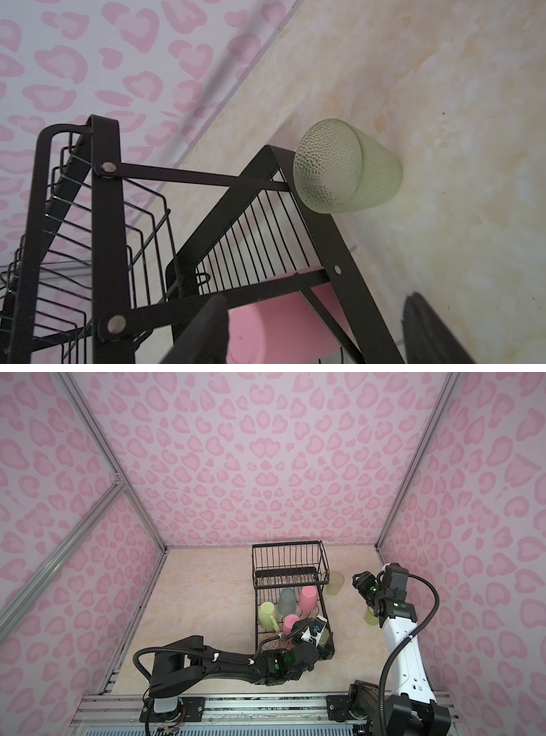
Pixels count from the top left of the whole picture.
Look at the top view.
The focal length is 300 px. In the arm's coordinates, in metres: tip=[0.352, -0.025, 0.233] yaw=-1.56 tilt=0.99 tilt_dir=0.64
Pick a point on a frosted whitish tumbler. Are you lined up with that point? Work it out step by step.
Frosted whitish tumbler: at (345, 168)
Going straight down, the gripper lands at: (487, 259)
Offset right in the image ≈ -0.071 m
Offset up in the image ≈ 0.069 m
Image right, in the arm's axes = (cos(yaw), sin(yaw)) = (cos(-1.56), sin(-1.56)) = (0.011, -1.000)
Image up, in the arm's axes = (-sin(yaw), cos(yaw)) = (1.000, 0.011)
Move = offset right * image right + offset up * image up = -0.071 * (0.011, -1.000) + 0.069 * (1.000, 0.011) = (0.068, 0.072) m
Goal = tip + move = (0.352, -0.025) + (0.068, 0.072) = (0.420, 0.047) m
Length of the move = sqrt(0.068^2 + 0.072^2) = 0.099 m
Lined up (within 0.02 m)? 0.099 >= 0.02, so no
